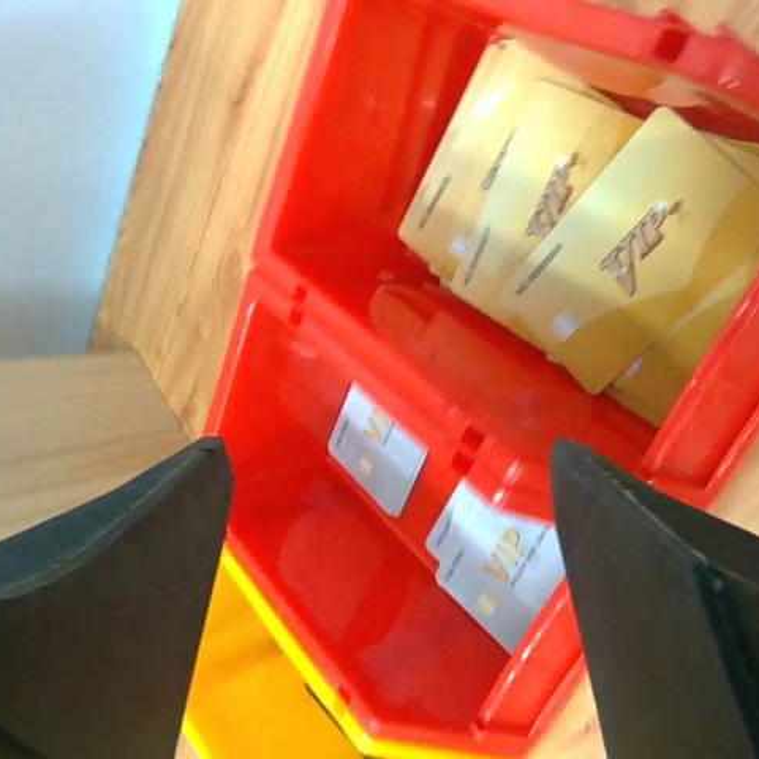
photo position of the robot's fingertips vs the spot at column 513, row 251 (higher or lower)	lower
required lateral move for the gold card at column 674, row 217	right
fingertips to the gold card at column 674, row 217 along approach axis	98 mm
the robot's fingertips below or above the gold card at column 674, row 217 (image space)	below
